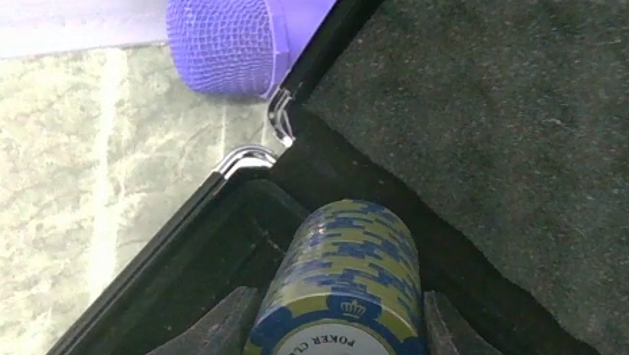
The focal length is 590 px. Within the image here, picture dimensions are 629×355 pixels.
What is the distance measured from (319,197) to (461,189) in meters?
0.05

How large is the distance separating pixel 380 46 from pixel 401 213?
61mm

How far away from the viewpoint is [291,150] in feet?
0.68

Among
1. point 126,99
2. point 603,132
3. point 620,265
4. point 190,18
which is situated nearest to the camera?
point 603,132

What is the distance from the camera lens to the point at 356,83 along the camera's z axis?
0.20m

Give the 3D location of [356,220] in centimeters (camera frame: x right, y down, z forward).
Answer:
(1.1, 1.2, 15.7)

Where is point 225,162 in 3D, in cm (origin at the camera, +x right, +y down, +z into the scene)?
(-3.0, -0.5, 20.7)

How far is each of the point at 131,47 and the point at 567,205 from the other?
17.9 cm

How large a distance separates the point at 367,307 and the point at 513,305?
121 mm

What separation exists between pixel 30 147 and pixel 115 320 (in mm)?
83

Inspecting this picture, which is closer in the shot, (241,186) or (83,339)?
(83,339)

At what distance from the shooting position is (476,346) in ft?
0.33

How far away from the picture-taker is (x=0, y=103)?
229 mm

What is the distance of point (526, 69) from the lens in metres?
0.17

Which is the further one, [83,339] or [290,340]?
[83,339]

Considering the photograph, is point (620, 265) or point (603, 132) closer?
point (603, 132)

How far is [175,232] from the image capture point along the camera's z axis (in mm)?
197

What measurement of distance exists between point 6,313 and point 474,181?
169mm

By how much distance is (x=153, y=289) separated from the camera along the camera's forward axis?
190 millimetres

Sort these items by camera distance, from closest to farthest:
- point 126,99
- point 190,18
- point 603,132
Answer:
1. point 603,132
2. point 190,18
3. point 126,99

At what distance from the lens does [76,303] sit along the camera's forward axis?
0.21m

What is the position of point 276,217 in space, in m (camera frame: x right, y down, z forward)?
(-0.013, 0.015, 0.208)

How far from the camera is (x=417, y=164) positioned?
0.672 ft
